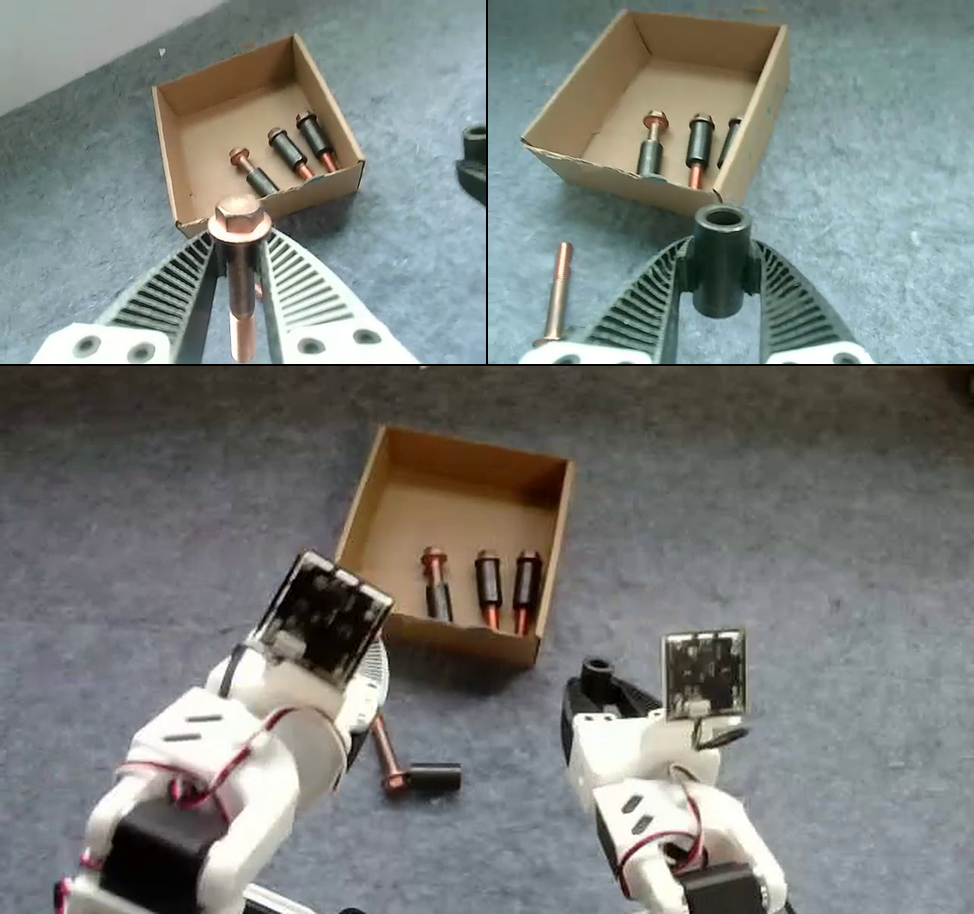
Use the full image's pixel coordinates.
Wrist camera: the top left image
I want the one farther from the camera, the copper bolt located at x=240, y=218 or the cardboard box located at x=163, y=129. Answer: the cardboard box
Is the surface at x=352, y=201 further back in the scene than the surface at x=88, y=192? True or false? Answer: false
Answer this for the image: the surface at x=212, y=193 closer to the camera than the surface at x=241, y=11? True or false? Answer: true
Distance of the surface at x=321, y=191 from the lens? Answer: about 0.279 metres
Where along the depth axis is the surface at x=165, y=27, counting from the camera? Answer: about 0.445 metres
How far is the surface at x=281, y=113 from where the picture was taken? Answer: about 0.351 metres
